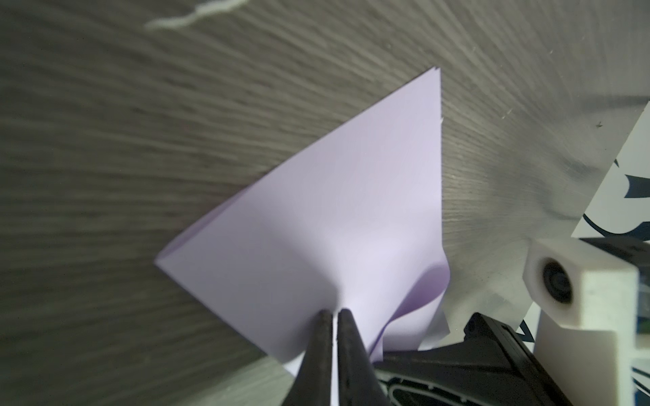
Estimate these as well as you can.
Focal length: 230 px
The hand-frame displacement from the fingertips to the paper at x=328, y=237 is 0 centimeters to the left, 4 centimeters up and 0 centimeters forward.
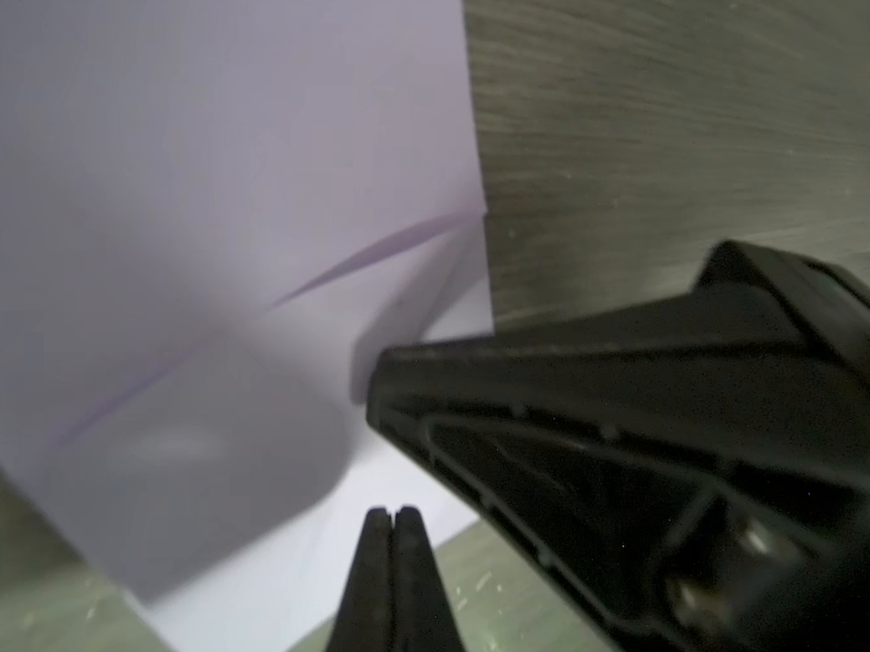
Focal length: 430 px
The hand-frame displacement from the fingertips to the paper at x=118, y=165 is 4 centimeters to the left, 7 centimeters up and 0 centimeters forward.
